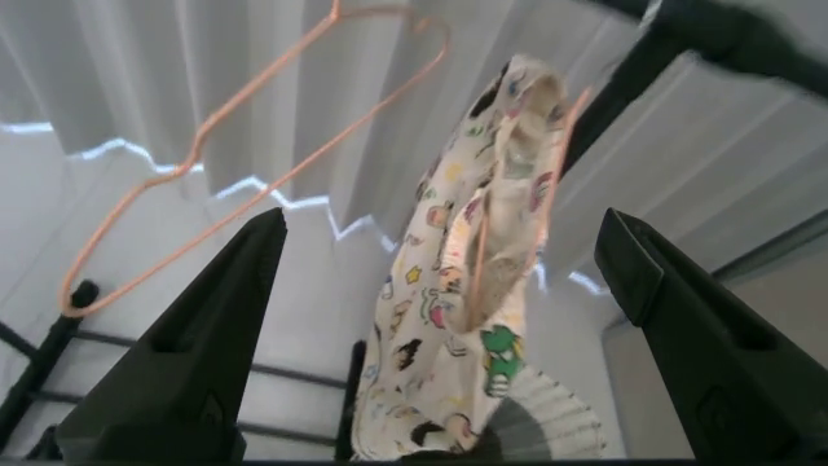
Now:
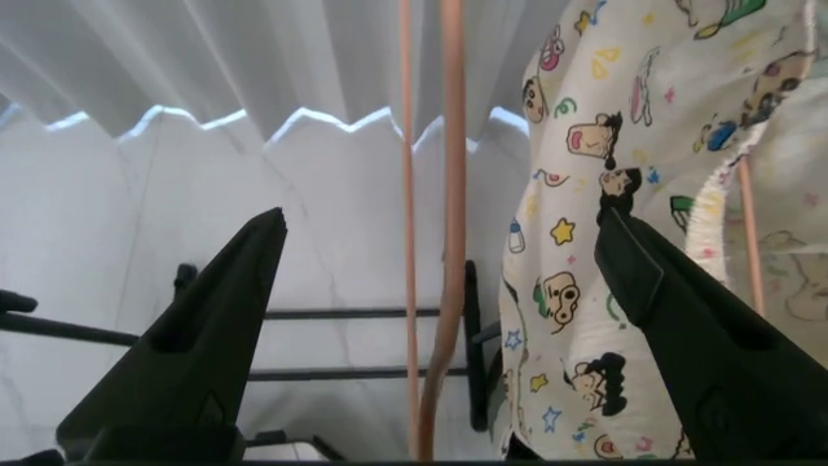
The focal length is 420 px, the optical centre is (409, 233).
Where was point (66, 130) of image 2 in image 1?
[21, 134]
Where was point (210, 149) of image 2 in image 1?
[156, 188]
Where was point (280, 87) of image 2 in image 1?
[240, 154]
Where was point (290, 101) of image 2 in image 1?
[245, 168]
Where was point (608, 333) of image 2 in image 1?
[421, 327]
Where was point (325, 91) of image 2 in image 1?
[278, 168]
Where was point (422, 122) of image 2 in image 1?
[351, 215]
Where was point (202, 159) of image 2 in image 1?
[145, 195]
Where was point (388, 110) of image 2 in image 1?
[327, 199]
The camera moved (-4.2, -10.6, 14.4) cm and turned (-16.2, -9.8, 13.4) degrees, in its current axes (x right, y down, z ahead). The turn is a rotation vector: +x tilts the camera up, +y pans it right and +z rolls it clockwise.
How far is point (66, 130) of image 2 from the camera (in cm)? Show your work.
Same point in image 1: (21, 134)
Lens distortion: small
Corrected for the turn = (21, 134) rotated by (16.2, 9.8, -13.4) degrees = (91, 105)
Parallax in x = 91 - 66 = 25 px
Pixels from centre = 91 - 409 = -318 px
Depth = (focal length * move right - pixels from centre * move ahead) / parallax = (420 * (-4.2) - (-318) * 14.4) / 25 = (-1764 - (-4579.2)) / 25 = 2815.2 / 25 = 112.6 cm
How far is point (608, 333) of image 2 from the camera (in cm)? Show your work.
Same point in image 1: (421, 327)
Lens distortion: small
Corrected for the turn = (421, 327) rotated by (16.2, 9.8, -13.4) degrees = (501, 194)
Parallax in y = 194 - 333 = -139 px
Pixels from centre = 194 - 233 = -39 px
Depth = (focal length * move down - pixels from centre * move ahead) / parallax = (420 * (-10.6) - (-39) * 14.4) / (-139) = (-4452 - (-561.6)) / (-139) = -3890.4 / (-139) = 28.0 cm
